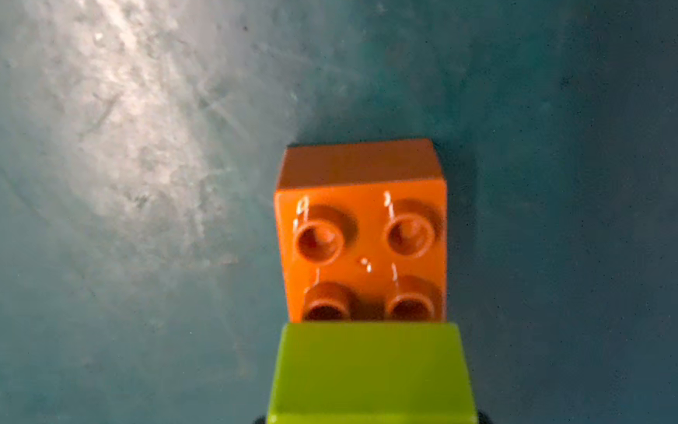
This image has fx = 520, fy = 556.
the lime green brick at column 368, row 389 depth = 8.4 centimetres
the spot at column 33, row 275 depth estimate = 12.6 centimetres
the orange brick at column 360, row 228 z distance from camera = 9.8 centimetres
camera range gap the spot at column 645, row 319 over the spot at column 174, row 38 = 3.0 centimetres
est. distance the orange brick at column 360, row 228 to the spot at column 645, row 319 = 8.5 centimetres
